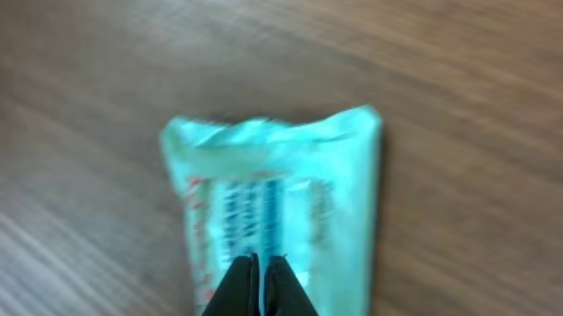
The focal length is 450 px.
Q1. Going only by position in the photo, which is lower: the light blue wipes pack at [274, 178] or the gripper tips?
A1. The gripper tips.

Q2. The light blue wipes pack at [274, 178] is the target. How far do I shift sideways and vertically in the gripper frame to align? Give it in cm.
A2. right by 0.5 and down by 2.1

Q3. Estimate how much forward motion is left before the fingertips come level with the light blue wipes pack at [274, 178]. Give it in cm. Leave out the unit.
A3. 7.1

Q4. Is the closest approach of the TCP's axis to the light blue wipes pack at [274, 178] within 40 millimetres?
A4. Yes.

